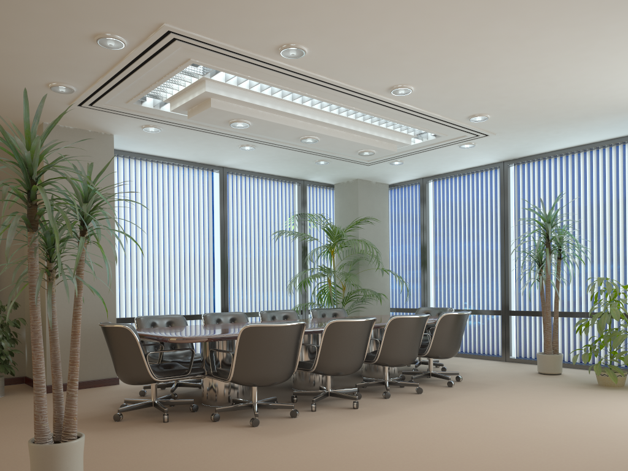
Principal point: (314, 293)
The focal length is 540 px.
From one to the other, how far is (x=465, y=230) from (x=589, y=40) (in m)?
4.78

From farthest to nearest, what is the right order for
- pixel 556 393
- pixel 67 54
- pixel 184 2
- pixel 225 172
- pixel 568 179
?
pixel 225 172 > pixel 568 179 > pixel 556 393 > pixel 67 54 > pixel 184 2

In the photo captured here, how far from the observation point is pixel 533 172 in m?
7.99

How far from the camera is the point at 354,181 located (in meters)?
9.40

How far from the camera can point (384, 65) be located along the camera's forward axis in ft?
15.2

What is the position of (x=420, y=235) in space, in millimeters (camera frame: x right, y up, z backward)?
(1886, 1014, -9584)

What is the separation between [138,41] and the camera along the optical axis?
163 inches

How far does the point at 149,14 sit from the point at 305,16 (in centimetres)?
108

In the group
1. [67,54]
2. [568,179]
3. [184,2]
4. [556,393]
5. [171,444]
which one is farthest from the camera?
[568,179]

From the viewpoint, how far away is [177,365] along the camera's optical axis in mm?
5267

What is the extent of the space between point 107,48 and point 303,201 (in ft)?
17.6

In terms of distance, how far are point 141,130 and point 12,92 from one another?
1506 millimetres

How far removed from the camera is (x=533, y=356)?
26.2 feet

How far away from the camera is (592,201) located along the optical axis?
24.2 feet

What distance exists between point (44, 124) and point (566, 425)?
240 inches

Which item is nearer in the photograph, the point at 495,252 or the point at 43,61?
the point at 43,61

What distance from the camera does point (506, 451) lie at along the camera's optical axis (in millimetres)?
3700

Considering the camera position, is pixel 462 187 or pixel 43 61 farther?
pixel 462 187

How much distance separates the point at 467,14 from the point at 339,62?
1.15 metres

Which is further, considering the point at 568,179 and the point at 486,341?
the point at 486,341

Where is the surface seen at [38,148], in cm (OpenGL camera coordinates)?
(-125, 65, -245)

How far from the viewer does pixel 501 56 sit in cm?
449

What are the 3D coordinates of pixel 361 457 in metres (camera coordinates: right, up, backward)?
(0.32, -1.10, -3.60)
